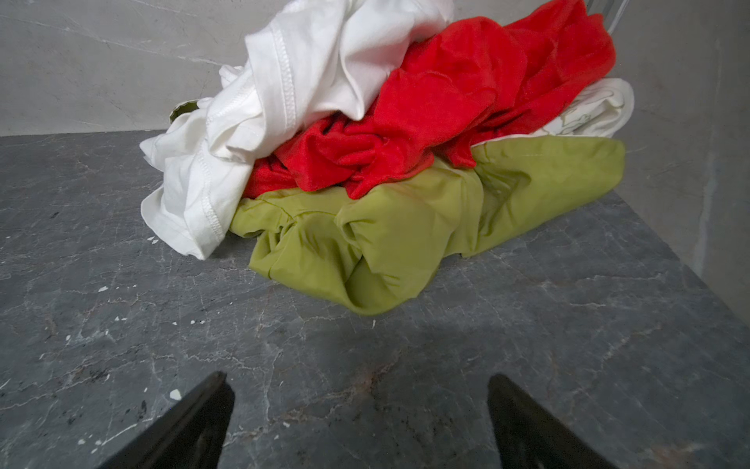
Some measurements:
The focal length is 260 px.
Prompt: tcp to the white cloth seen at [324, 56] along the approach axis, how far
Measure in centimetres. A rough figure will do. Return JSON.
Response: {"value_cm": 11}

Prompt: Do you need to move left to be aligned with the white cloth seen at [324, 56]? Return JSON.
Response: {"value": true}

